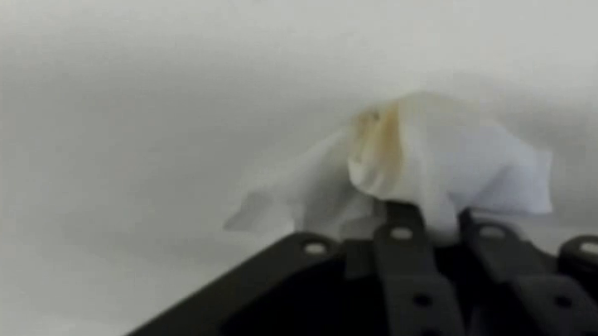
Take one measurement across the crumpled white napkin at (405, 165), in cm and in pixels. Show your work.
True size ≈ 7.0 cm
Endpoints: (285, 161), (550, 171)
Size in the image = √((550 - 285)² + (171 - 161)²) = 265 px
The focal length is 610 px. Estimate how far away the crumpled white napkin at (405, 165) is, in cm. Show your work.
Distance from the camera = focal length · true size / size in the image = 610 · 7.0 / 265 = 16.1 cm
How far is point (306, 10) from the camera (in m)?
0.154
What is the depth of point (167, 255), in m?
0.187
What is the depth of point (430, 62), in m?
0.158
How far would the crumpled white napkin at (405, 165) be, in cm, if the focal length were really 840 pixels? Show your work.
Distance from the camera = focal length · true size / size in the image = 840 · 7.0 / 265 = 22.2 cm
